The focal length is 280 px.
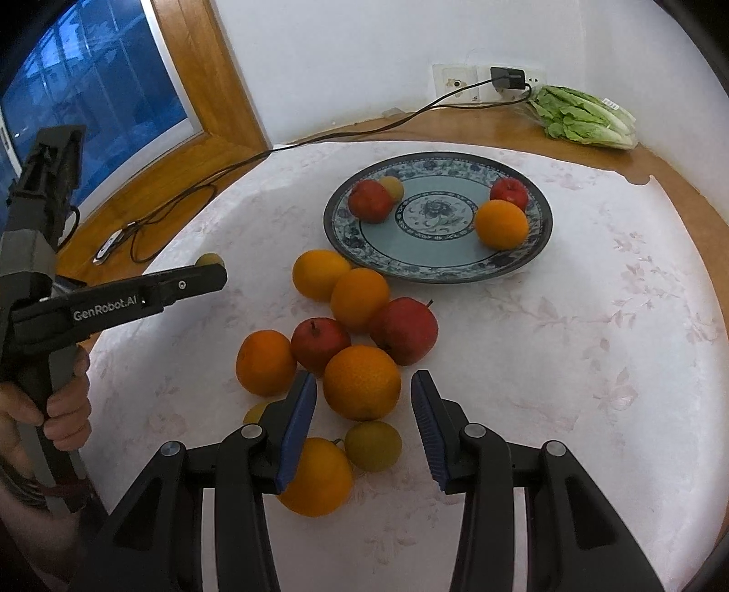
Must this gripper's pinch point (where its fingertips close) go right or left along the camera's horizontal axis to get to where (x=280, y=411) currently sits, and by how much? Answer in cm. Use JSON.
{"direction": "left", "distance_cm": 3.0}

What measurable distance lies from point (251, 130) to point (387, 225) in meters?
0.38

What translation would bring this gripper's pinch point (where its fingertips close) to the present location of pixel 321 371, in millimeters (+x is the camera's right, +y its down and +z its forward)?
(-22, -5, 6)

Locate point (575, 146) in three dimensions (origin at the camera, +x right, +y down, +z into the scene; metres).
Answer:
(0.307, -0.233, 0.272)

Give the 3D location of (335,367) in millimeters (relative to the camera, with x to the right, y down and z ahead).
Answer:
(-12, 26, 118)

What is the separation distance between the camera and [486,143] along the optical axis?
0.30 meters

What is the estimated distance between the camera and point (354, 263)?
172 mm

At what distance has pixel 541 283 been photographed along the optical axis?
0.504 ft

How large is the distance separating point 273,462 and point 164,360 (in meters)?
0.17

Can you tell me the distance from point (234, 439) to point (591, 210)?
29.7cm

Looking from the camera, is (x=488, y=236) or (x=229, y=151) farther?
(x=229, y=151)

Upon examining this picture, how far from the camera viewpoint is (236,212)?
29.5cm

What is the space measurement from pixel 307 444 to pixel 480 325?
0.11 m

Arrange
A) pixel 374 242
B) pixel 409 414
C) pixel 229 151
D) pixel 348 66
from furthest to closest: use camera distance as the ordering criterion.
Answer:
1. pixel 229 151
2. pixel 348 66
3. pixel 374 242
4. pixel 409 414

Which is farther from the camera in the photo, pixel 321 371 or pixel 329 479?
pixel 321 371

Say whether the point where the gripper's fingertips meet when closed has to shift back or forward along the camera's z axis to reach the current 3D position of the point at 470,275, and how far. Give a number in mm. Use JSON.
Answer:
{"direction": "forward", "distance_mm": 25}

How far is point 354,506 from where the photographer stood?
0.344 feet

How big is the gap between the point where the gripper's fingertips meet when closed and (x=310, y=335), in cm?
3.5

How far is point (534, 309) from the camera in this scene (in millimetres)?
144

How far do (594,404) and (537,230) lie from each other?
0.12m

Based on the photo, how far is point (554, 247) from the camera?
0.17m

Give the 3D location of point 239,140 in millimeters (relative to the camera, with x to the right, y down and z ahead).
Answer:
(-225, -300, 407)

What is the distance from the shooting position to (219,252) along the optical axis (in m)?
0.25

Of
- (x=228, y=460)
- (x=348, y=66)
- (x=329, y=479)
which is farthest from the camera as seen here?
(x=348, y=66)

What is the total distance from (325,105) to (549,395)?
1.720 feet

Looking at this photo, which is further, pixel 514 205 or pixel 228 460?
pixel 514 205

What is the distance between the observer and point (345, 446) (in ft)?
0.36
